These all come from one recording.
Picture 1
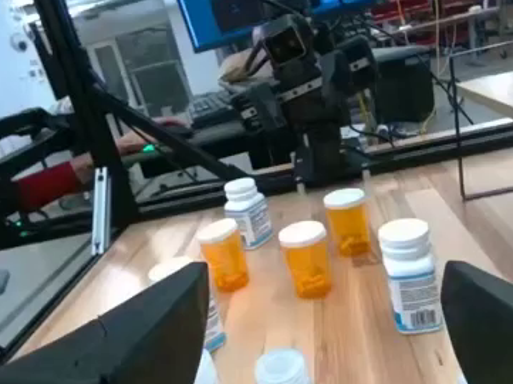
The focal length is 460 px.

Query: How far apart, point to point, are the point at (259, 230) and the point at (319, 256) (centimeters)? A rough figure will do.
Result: 17 cm.
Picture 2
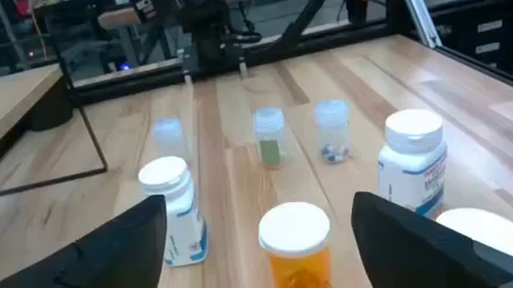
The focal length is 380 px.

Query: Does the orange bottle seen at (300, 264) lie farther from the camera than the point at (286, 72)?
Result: Nope.
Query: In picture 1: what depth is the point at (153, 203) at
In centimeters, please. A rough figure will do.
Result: 86 cm.
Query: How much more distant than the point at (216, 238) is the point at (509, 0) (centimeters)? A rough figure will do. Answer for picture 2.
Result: 41 cm.
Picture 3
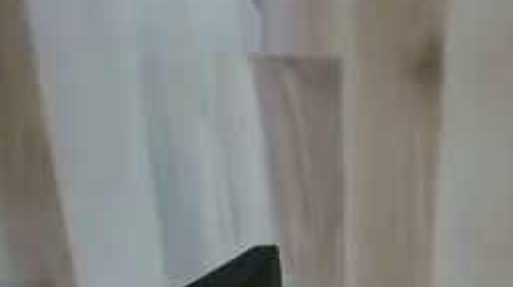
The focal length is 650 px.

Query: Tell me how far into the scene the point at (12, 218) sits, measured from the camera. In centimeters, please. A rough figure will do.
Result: 33 cm.
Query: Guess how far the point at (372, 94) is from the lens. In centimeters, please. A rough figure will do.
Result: 28 cm.
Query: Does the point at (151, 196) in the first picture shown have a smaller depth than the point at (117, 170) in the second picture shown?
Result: Nope.
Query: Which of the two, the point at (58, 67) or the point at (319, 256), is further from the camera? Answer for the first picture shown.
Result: The point at (58, 67).
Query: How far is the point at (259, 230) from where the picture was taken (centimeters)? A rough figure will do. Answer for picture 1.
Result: 60 cm.
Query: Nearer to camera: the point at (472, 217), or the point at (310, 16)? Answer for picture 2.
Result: The point at (472, 217).
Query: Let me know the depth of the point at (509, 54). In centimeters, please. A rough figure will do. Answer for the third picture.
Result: 26 cm.
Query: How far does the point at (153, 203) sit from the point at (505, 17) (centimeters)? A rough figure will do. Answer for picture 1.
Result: 322 cm.
